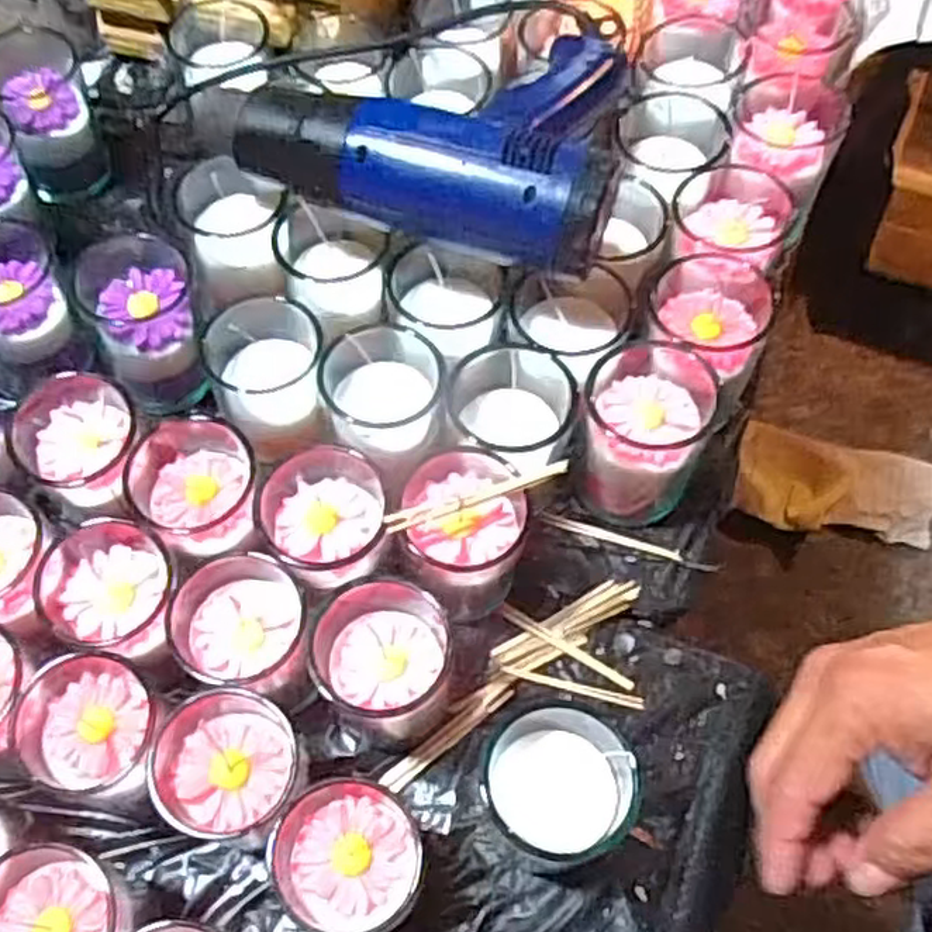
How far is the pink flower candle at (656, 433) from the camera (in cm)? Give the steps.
Endpoints: (642, 340), (642, 525)
Physical size: about 11.0 cm
Size in the image = 525 - 340 = 185 px
Focal length: about 900 px
Distance = focal length * physical size / size in the image = 900 * 11.0 / 185 = 53.5 cm
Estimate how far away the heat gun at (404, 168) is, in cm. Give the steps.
Endpoints: (237, 111), (605, 203)
Physical size: about 22.8 cm
Size in the image = sqrt((605 - 237)^2 + (203 - 111)^2) = 379 px
Distance = focal length * physical size / size in the image = 900 * 22.8 / 379 = 54.1 cm
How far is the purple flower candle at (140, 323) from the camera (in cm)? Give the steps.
Endpoints: (128, 234), (163, 413)
Physical size: about 11.9 cm
Size in the image = sqrt((163 - 128)^2 + (413 - 234)^2) = 182 px
Distance = focal length * physical size / size in the image = 900 * 11.9 / 182 = 58.8 cm
